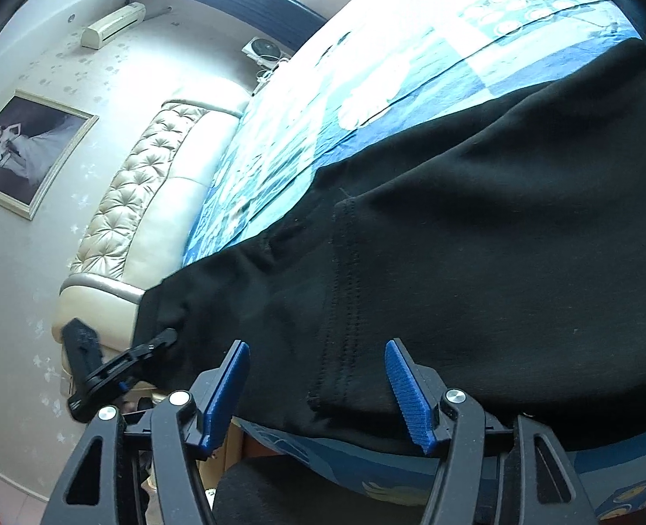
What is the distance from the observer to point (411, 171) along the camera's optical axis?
0.493ft

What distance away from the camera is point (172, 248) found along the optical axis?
1079mm

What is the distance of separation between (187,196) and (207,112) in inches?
26.48

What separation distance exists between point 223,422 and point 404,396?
2.50 inches

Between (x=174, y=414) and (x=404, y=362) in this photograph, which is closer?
(x=174, y=414)

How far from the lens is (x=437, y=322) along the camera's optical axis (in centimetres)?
11.7

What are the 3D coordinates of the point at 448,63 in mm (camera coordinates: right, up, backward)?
(124, 201, -192)

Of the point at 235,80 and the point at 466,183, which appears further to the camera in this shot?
the point at 235,80

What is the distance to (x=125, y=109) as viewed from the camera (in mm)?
1309

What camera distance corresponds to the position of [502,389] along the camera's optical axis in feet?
0.25

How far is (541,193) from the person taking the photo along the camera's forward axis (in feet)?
0.29

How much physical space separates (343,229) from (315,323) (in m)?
0.07

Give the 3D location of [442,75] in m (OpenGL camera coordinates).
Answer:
(0.115, 0.182, -0.194)

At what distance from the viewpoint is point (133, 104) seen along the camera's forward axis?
1.35 m

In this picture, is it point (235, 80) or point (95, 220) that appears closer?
point (95, 220)

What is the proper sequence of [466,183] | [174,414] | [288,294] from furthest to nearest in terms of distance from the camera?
[288,294] > [466,183] > [174,414]

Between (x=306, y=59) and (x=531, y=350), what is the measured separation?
1085 mm

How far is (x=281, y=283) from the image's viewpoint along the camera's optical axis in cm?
25.7

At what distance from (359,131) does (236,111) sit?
5.266ft

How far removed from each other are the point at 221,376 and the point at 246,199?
52.9 centimetres

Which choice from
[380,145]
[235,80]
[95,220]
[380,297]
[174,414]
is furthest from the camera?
[235,80]

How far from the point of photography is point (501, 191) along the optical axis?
10.4 cm

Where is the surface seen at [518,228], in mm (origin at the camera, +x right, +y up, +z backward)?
(89, 17, -98)
